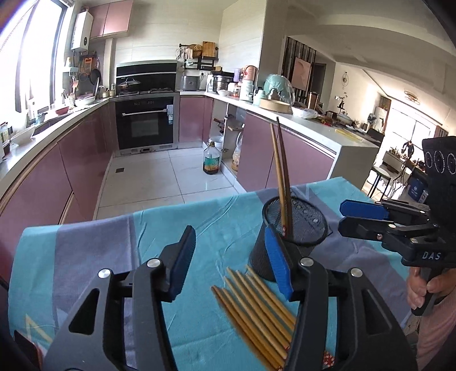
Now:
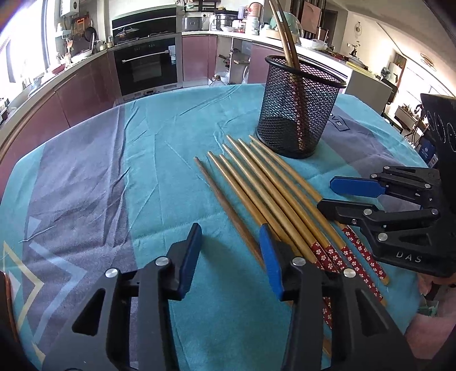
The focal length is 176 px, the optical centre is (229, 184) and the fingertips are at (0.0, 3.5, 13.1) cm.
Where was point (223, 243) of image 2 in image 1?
[228, 349]
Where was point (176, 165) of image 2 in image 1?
[189, 296]
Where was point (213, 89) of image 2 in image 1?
[212, 201]
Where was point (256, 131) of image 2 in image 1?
[250, 258]
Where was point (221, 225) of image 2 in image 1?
[225, 340]
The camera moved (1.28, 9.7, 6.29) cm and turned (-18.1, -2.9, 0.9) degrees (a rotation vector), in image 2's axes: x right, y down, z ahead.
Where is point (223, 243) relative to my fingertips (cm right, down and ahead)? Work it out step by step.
Same point in image 1: (228, 349)
Lens distortion: too large to triangulate
Depth ≈ 12.2 cm
Right of the camera ≈ -0.5 cm
Down from the camera ≈ 4.3 cm
From the fingertips = (right, down, depth) - fingertips = (-0.5, 4.3, 12.2) - (0.0, 3.5, 13.1) = (-0.5, 0.8, -0.9) cm
Between the fingers? yes
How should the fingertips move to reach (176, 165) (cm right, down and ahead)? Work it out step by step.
Same point in image 1: (189, 296)
Lens distortion: too large to triangulate
Depth ≈ 16.5 cm
Right of the camera ≈ -5.2 cm
Down from the camera ≈ -1.8 cm
From the fingertips = (right, down, depth) - fingertips = (-5.2, -1.8, 16.5) - (0.0, 3.5, 13.1) = (-5.2, -5.3, 3.4) cm
Between the fingers? no
